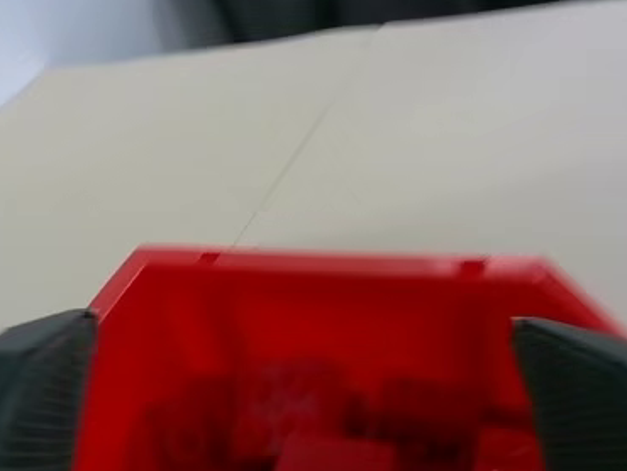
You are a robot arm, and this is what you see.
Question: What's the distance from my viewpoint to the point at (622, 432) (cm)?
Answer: 7.5 centimetres

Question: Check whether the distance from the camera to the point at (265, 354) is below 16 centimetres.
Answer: no

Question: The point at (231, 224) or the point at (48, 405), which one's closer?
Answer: the point at (48, 405)

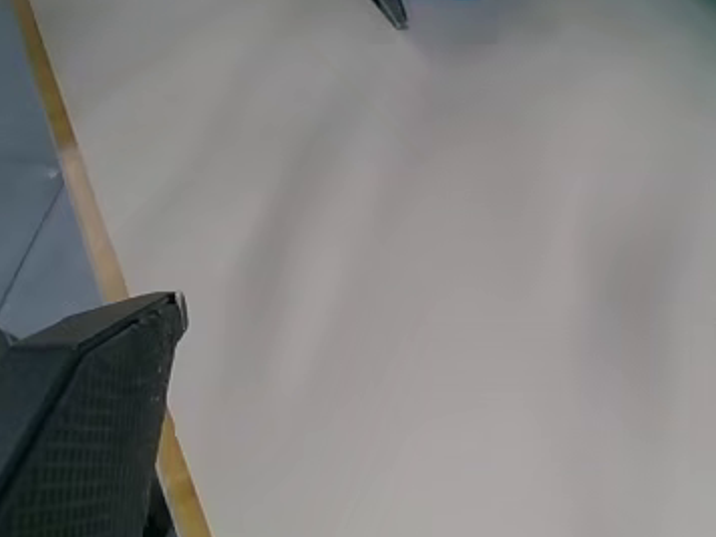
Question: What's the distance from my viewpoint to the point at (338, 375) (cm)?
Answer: 19.3 centimetres

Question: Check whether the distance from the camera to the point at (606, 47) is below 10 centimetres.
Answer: no

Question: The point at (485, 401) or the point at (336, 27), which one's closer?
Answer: the point at (485, 401)

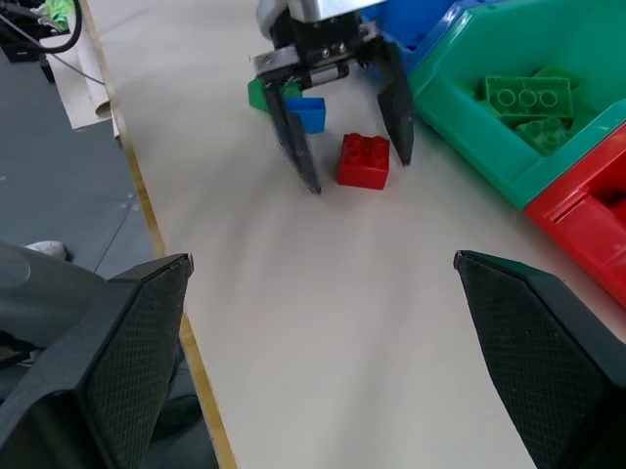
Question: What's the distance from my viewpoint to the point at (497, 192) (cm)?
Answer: 25.8 centimetres

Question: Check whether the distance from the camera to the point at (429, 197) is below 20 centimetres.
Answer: no

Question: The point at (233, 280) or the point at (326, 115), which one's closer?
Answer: the point at (233, 280)

